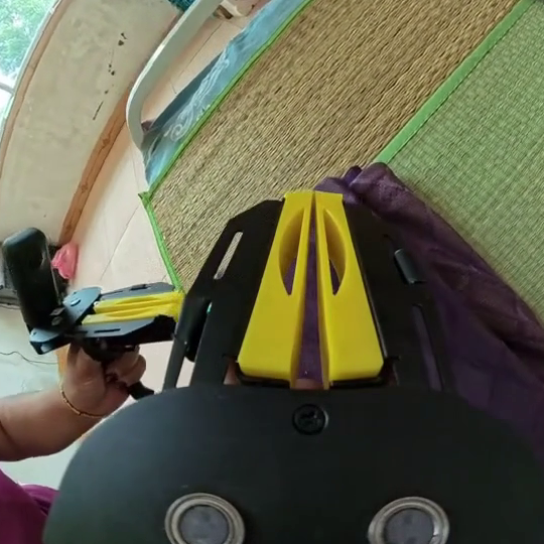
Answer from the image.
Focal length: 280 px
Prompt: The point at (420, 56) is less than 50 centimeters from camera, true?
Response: yes

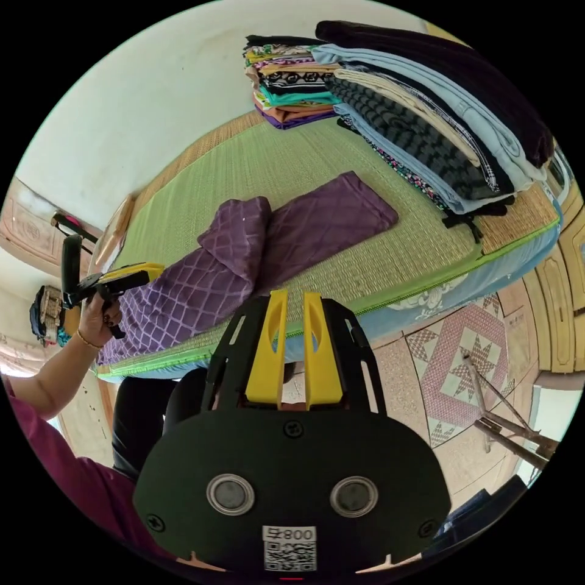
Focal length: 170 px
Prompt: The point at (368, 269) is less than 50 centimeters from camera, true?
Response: yes

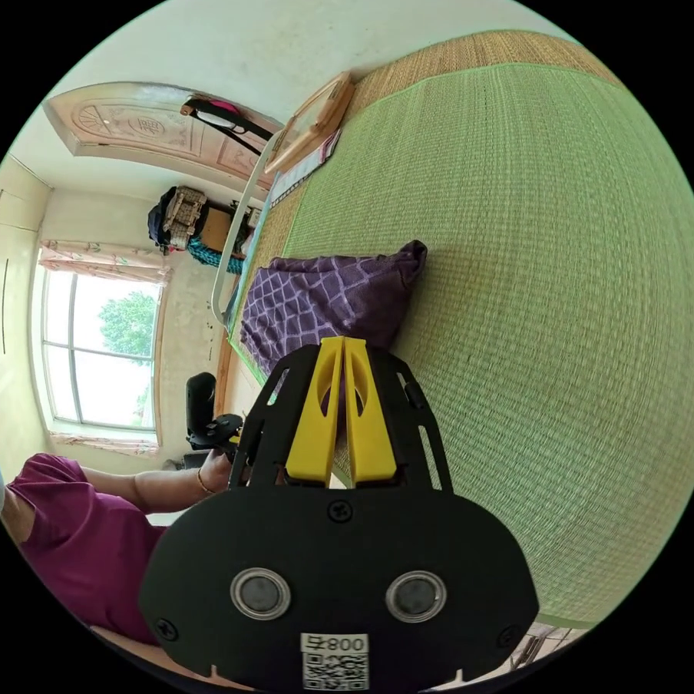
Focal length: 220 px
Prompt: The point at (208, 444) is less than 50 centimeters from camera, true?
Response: yes

